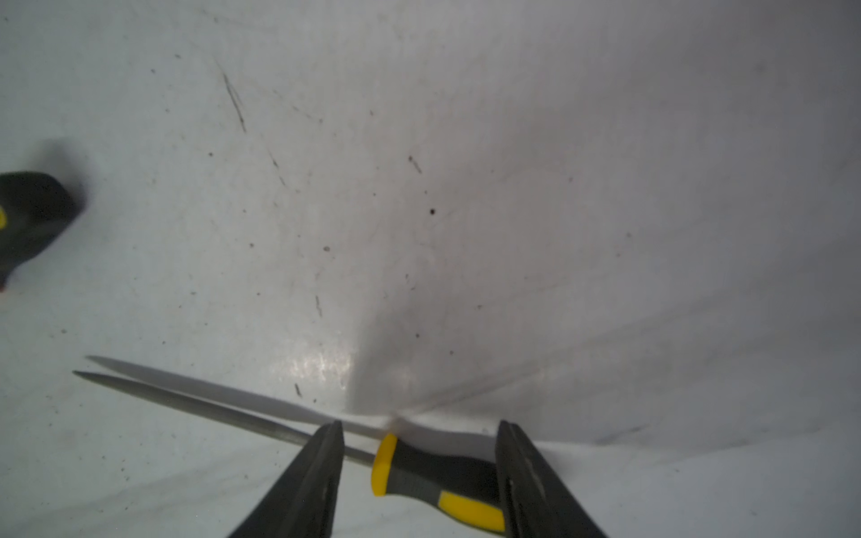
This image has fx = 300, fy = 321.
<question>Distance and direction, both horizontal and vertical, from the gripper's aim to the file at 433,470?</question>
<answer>The move is 0.004 meters right and 0.027 meters down.</answer>
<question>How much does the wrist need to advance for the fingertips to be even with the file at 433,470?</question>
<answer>Around 0.008 meters forward.</answer>
